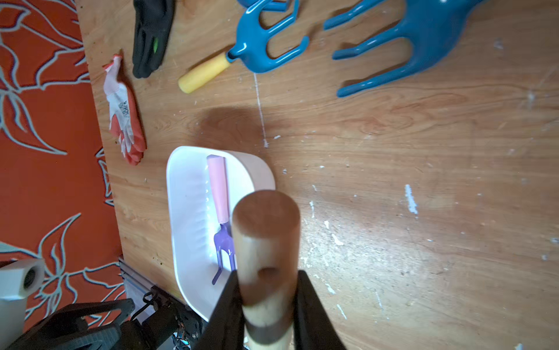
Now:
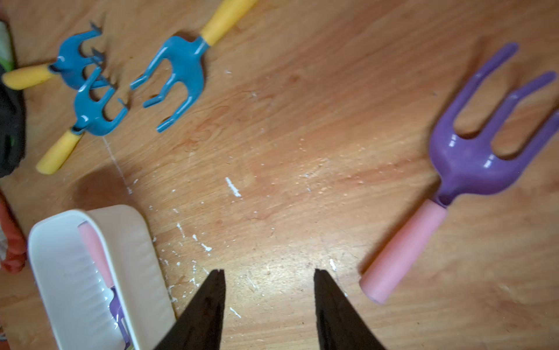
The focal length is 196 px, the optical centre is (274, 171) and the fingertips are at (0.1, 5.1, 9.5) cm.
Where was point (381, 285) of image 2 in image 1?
out of view
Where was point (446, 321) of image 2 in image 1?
out of view
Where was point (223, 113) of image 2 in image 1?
[450, 105]
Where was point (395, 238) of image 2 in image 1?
out of view
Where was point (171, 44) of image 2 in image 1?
out of view
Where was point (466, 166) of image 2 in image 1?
out of view
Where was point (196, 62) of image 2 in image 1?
[453, 15]
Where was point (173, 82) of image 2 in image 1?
[395, 35]
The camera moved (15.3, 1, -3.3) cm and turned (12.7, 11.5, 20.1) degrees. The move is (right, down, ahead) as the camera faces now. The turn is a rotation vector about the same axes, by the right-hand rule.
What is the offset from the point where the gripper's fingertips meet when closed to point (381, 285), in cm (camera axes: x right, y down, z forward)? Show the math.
Same point in image 1: out of view, so can't triangulate
Estimated depth ≈ 18.2 cm
Right of the camera ≈ 10.0 cm
Down from the camera ≈ 9.8 cm
From the fingertips = (right, down, depth) - fingertips = (10.0, 9.8, 18.2) - (0.1, 5.1, 9.5) = (9.9, 4.7, 8.7) cm
Is that point where the fingertips would close? no
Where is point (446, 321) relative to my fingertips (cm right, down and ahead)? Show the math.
Same point in image 1: out of view, so can't triangulate
Estimated depth ≈ 19.0 cm
Right of the camera ≈ 16.7 cm
Down from the camera ≈ 13.6 cm
From the fingertips = (right, down, depth) - fingertips = (16.7, 13.6, 19.0) - (0.1, 5.1, 9.5) = (16.6, 8.5, 9.5) cm
Is that point where the fingertips would close? no
